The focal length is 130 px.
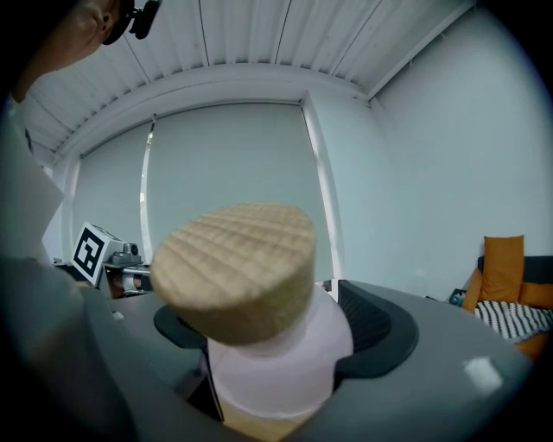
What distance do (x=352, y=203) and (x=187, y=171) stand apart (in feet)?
4.95

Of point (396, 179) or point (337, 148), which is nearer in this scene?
point (337, 148)

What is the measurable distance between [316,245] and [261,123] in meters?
1.32

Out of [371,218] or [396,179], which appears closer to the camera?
[371,218]

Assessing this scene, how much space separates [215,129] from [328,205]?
133.8cm

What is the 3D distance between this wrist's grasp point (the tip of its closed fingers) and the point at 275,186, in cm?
107.0

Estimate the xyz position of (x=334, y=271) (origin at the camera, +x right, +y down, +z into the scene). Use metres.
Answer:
(0.530, 0.499, 1.096)

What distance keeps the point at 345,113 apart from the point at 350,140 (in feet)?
1.35

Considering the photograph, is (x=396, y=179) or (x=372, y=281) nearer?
(x=372, y=281)

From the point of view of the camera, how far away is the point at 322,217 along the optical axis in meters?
1.15

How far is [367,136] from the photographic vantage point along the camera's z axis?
3.880 ft

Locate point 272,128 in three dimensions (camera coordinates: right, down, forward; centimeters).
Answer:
(-5.0, -92.0, 118.5)

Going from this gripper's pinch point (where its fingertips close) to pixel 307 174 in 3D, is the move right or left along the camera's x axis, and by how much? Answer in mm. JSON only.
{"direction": "right", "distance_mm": 287}

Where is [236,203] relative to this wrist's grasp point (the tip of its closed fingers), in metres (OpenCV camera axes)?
(-0.340, -0.174, 0.960)

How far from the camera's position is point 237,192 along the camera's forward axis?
42.41 inches

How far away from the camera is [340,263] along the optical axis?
103.4cm

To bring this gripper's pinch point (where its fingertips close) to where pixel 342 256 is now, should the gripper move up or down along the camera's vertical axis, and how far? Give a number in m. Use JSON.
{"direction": "down", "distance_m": 0.279}

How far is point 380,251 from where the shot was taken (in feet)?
3.47

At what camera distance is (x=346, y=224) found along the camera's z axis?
1010 mm

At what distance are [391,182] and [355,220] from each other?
771mm

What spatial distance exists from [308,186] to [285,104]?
1.06 m

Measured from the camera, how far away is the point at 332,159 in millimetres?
1047

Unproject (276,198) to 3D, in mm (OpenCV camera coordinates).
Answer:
(-12, -161, 1118)

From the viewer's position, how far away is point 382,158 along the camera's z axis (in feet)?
3.90

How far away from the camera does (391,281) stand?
3.515ft
